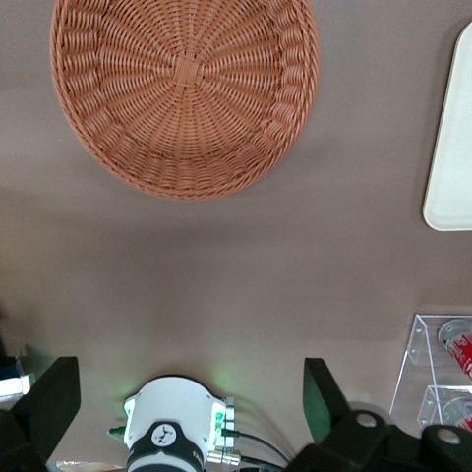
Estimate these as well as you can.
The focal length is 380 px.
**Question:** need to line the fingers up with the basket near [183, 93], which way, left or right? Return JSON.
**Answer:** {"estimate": "left"}

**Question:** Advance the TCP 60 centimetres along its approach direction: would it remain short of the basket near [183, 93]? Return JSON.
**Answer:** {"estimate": false}

